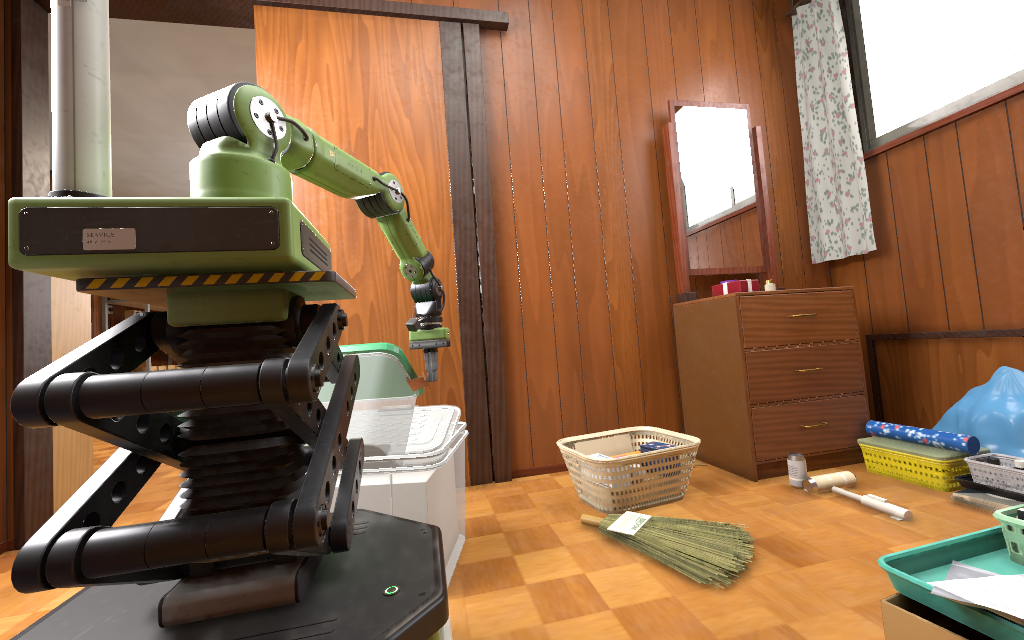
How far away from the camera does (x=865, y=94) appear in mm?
1952

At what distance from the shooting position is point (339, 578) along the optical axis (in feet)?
1.925

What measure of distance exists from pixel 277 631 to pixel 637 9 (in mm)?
2556

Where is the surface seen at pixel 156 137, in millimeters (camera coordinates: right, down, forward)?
(-2829, -1452, 3344)

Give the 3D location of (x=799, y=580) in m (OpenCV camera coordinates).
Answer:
(0.619, 0.561, 0.905)

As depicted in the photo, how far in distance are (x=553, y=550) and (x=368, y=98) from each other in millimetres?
1751

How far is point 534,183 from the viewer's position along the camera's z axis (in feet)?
6.057

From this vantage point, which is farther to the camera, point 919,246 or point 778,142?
point 778,142

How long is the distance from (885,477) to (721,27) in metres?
2.132

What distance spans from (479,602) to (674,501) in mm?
756

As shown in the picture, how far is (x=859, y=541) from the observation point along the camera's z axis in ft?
3.430

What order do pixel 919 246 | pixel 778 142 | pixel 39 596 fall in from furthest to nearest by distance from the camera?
1. pixel 778 142
2. pixel 919 246
3. pixel 39 596

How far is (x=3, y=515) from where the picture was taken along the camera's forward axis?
137.2cm

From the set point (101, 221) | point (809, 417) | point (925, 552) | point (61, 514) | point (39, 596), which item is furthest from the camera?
point (809, 417)

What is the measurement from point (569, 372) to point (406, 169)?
3.550 feet

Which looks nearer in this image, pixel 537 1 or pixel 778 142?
pixel 537 1

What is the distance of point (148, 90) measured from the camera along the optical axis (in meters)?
2.777

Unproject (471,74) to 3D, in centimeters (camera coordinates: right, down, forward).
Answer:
(-17.3, -104.6, 179.1)

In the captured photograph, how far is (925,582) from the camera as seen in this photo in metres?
0.476

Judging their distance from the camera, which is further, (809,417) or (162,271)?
(809,417)

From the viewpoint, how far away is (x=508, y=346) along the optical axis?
1770 millimetres

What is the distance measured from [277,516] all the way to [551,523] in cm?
101.0

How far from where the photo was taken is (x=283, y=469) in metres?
0.567
